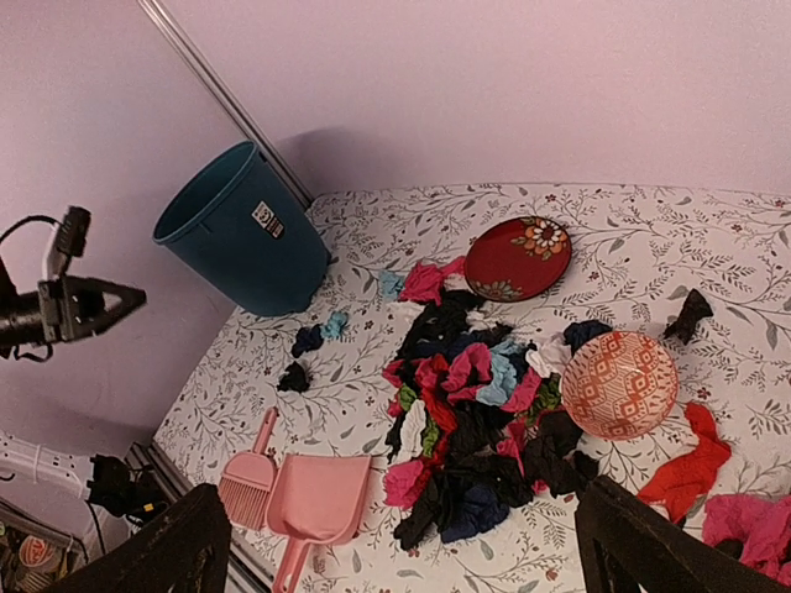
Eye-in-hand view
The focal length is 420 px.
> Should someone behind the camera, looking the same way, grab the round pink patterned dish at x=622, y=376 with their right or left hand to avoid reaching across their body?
right
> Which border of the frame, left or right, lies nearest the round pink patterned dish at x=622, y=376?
right
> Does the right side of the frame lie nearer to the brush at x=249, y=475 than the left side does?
no
